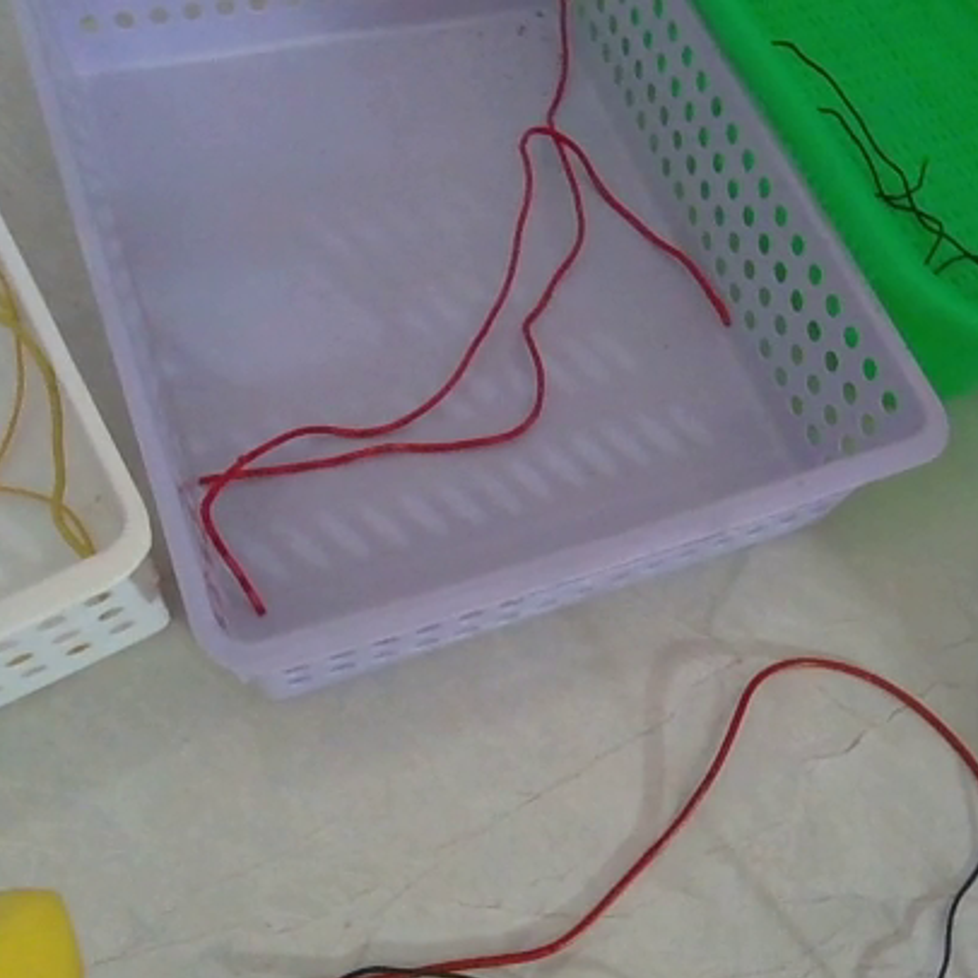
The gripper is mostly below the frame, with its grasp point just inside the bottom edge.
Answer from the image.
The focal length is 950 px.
<question>Please estimate the fingertips' distance from the lavender perforated basket near x=846, y=389. Round it. Tell me briefly.</question>
<answer>31 cm away.</answer>
<question>How far is the white perforated basket near x=30, y=654 in front of your fingers, counting only the direction they point? Round it. Tell me briefly.</question>
<answer>Close to 18 cm.</answer>
<question>lateral offset of the white perforated basket near x=30, y=654 from the end effector's fingertips. Round it. Tell me briefly.</question>
<answer>16 cm to the left, approximately.</answer>
